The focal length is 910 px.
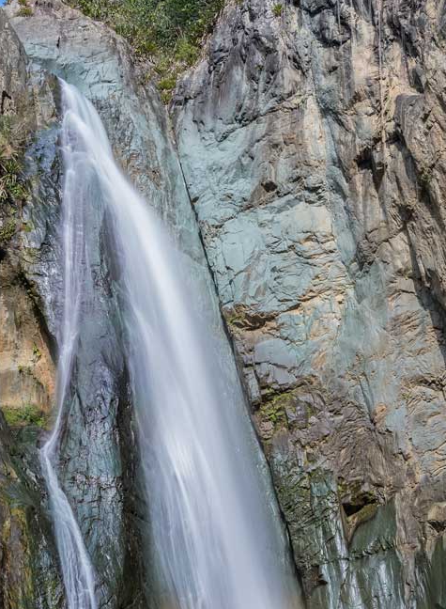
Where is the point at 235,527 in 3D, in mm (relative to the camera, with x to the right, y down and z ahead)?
(193, 3612, 14546)

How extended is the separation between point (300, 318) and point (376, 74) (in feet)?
14.2

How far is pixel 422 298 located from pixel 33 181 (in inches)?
274

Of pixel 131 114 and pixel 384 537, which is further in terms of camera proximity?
pixel 131 114

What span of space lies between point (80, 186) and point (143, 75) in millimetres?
4944

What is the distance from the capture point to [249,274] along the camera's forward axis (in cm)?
1714

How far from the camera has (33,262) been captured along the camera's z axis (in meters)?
15.5

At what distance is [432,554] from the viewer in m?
13.2

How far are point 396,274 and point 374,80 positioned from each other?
3.47m

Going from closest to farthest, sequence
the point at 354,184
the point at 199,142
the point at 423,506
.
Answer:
the point at 423,506 → the point at 354,184 → the point at 199,142

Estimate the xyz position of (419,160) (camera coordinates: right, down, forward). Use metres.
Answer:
(2.99, -2.17, 14.13)

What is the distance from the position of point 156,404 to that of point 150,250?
3508 mm

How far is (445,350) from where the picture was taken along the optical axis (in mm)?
14296

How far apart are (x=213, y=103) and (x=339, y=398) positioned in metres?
7.31

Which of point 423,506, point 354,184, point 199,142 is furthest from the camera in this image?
point 199,142

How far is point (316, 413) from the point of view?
15.5 meters

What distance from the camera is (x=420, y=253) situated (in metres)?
14.4

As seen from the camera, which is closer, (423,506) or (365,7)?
(423,506)

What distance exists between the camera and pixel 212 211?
18242mm

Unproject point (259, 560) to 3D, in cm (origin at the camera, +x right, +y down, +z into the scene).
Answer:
(59, 415, 1451)

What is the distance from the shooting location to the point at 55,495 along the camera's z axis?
12640mm

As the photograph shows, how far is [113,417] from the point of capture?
548 inches

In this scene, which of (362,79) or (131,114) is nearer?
(362,79)
